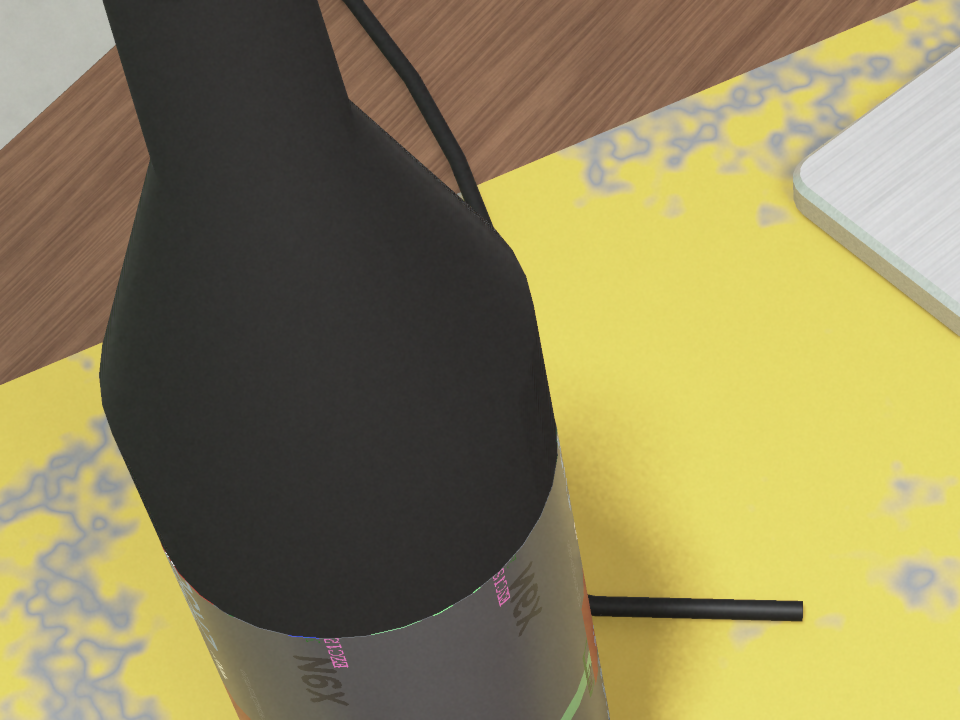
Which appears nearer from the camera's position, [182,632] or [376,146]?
[376,146]

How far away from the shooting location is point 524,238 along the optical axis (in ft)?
2.144

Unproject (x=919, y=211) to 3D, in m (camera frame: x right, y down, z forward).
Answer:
(0.117, -0.040, 0.625)

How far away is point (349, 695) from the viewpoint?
1.393ft

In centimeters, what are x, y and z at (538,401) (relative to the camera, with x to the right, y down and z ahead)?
(1.0, 0.7, 40.3)

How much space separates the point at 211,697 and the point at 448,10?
0.239 m

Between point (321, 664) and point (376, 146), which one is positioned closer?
point (376, 146)

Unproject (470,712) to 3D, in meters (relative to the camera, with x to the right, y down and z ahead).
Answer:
(-0.002, 0.066, 0.438)

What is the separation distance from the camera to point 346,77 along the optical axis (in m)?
0.701

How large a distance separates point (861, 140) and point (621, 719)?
7.18 inches

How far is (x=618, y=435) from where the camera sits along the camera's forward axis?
1.999ft

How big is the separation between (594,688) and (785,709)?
0.287ft

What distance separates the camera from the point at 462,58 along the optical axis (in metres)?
0.699

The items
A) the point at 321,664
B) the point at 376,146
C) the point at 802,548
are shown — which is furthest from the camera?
the point at 802,548

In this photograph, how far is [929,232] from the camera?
0.621 metres

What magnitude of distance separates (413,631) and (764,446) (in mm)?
211

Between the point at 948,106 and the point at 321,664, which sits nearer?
the point at 321,664

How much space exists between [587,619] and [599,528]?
12.3 cm

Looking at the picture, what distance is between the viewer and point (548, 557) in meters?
0.428

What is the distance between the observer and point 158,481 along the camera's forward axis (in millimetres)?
387

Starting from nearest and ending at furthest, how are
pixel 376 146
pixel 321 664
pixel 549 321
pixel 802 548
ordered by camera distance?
1. pixel 376 146
2. pixel 321 664
3. pixel 802 548
4. pixel 549 321

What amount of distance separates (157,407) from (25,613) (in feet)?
0.778

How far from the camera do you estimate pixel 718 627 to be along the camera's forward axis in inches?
22.49
